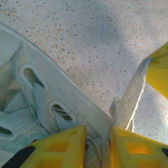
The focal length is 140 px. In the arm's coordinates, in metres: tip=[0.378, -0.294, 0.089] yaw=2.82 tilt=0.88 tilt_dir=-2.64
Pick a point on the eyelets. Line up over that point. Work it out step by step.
Eyelets: at (29, 75)
Where the gripper would land: (94, 133)
Error right in the image: about -0.040 m
Error up in the image: about 0.039 m
Image right, in the arm's axes = (cos(yaw), sin(yaw)) = (cos(2.82), sin(2.82)) = (-0.949, 0.316)
Image up, in the arm's axes = (-sin(yaw), cos(yaw)) = (-0.316, -0.949)
Move = error right * image right + error up * image up = -0.040 * (-0.949, 0.316) + 0.039 * (-0.316, -0.949) = (0.026, -0.050) m
New position = tip + move = (0.378, -0.294) + (0.026, -0.050) = (0.404, -0.344) m
Distance to move = sqrt(0.026^2 + (-0.050)^2) = 0.056 m
Lined up already (within 0.02 m)? 0.056 >= 0.02, so no
